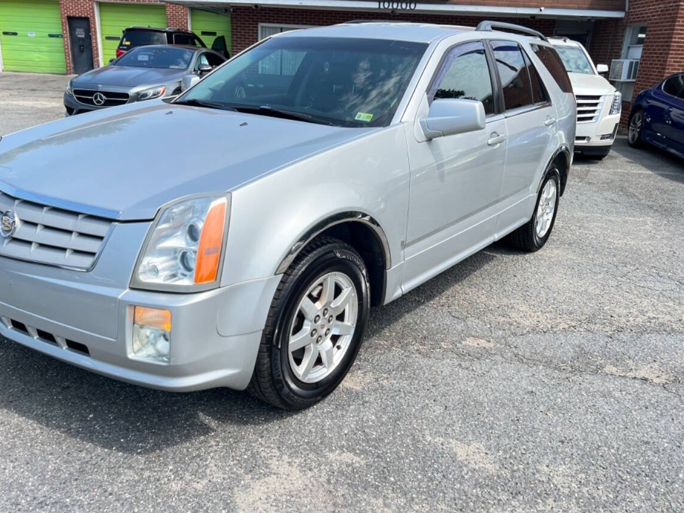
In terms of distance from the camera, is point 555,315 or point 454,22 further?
point 454,22

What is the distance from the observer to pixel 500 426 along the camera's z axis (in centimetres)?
306

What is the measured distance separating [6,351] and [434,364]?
7.71 ft

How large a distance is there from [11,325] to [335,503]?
1609 mm

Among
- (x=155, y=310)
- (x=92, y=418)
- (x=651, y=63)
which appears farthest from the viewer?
(x=651, y=63)

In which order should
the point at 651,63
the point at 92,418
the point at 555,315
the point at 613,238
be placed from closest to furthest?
the point at 92,418
the point at 555,315
the point at 613,238
the point at 651,63

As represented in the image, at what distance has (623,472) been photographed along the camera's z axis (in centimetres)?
278

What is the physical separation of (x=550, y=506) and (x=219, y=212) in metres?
1.77

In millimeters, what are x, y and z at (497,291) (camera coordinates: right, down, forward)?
(1172, 264, 4738)

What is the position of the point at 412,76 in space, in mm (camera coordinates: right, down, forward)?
(410, -1044, 3614)

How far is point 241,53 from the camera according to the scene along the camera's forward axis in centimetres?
459

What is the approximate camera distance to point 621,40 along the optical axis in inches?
601

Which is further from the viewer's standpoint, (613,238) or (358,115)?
(613,238)

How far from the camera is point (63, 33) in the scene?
76.5ft

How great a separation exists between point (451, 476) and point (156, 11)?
77.8ft

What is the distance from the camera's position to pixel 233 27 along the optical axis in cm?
1695

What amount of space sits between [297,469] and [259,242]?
978mm

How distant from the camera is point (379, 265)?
3.37 m

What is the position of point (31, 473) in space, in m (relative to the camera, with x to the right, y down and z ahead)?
(-1.25, 0.87, 2.49)

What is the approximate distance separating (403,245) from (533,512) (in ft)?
4.91

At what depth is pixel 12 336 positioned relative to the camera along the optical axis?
2720 millimetres

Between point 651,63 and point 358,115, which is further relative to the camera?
point 651,63

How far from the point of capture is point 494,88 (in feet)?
14.3
